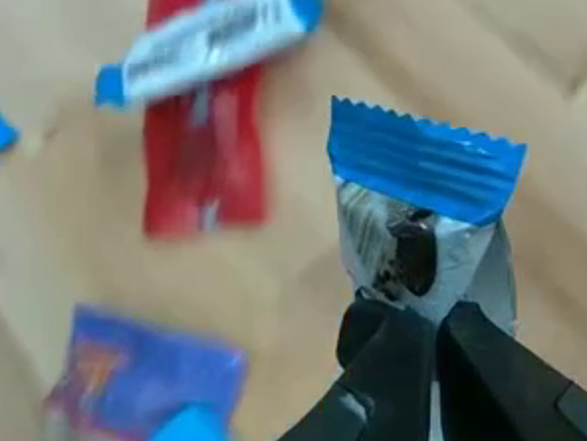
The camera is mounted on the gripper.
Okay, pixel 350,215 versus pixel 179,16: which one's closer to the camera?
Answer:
pixel 350,215
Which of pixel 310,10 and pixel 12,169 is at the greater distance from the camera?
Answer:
pixel 12,169
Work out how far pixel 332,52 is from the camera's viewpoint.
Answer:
25.3cm
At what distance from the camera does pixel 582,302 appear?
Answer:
20.0cm
